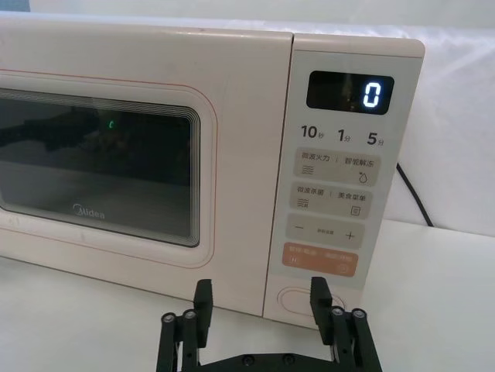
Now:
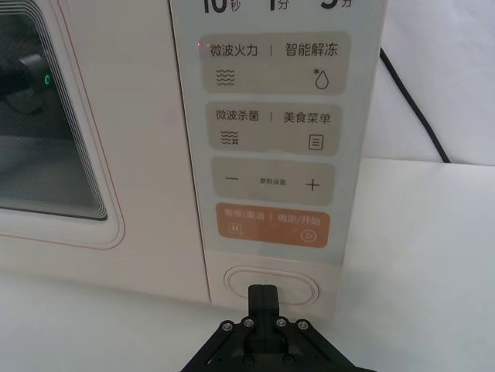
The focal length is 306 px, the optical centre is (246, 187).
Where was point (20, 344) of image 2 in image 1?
[118, 335]
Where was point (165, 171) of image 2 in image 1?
[254, 218]
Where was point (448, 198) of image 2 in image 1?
[432, 255]
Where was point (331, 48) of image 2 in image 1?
[370, 163]
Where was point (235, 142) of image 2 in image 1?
[306, 205]
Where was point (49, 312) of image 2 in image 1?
[134, 314]
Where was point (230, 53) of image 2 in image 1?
[313, 157]
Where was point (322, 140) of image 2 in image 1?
[359, 210]
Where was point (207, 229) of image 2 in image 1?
[274, 258]
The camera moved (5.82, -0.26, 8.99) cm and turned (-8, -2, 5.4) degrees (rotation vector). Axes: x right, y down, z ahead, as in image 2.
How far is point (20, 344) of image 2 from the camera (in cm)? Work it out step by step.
Match in image 1: (118, 335)
Lens distortion: small
Without the rotation = (118, 335) rotated by (8, 2, -5.4) degrees = (149, 294)
Disparity in x = 149 - 20 = 129 px
Pixels from centre = 149 - 246 = -97 px
Depth = (focal length · move right - pixels from centre · move ahead) / disparity = (306 · 5.82 - (-97) · 8.99) / 129 = (1780.92 - (-872.03)) / 129 = 2652.95 / 129 = 20.6 cm
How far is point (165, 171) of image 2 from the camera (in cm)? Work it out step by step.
Match in image 1: (254, 218)
Lens distortion: small
Without the rotation = (254, 218) rotated by (8, 2, -5.4) degrees = (266, 174)
Disparity in x = 266 - 165 = 101 px
Pixels from centre = 266 - 246 = 20 px
Depth = (focal length · move right - pixels from centre · move ahead) / disparity = (306 · 5.82 - 20 · 8.99) / 101 = (1780.92 - 179.8) / 101 = 1601.12 / 101 = 15.9 cm
